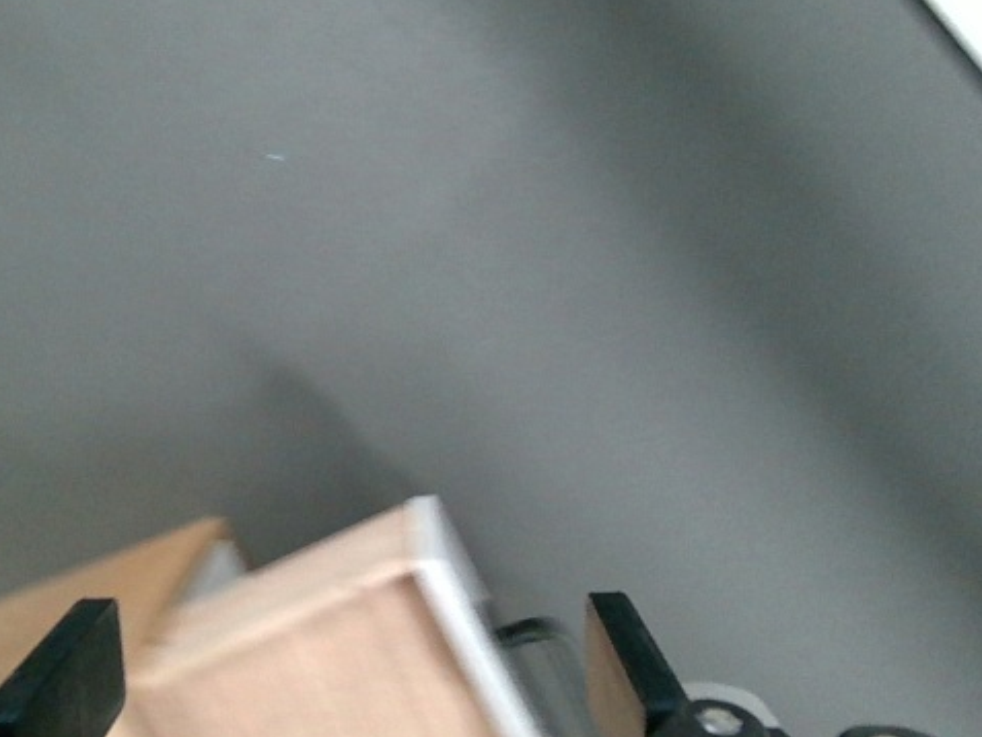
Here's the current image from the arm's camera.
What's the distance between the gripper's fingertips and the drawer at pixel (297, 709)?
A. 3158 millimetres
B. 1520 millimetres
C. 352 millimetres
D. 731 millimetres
C. 352 millimetres
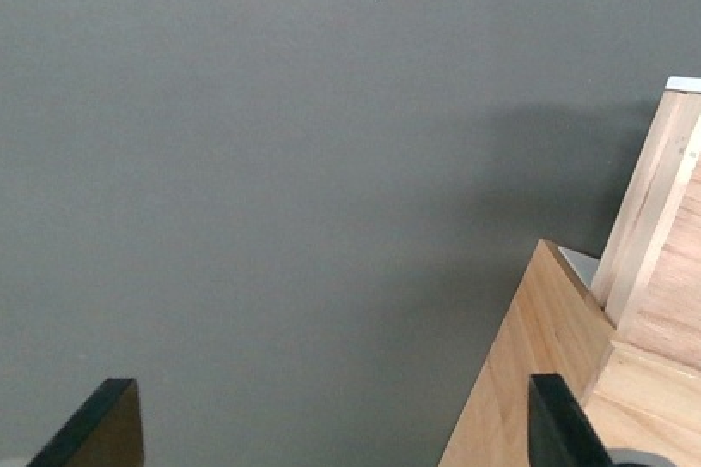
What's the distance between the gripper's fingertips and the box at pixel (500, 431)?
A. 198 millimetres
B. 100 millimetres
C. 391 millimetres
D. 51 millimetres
C. 391 millimetres
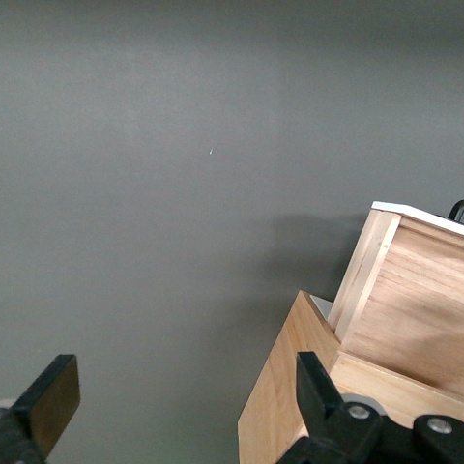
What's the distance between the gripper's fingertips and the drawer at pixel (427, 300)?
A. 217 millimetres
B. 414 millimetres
B. 414 millimetres
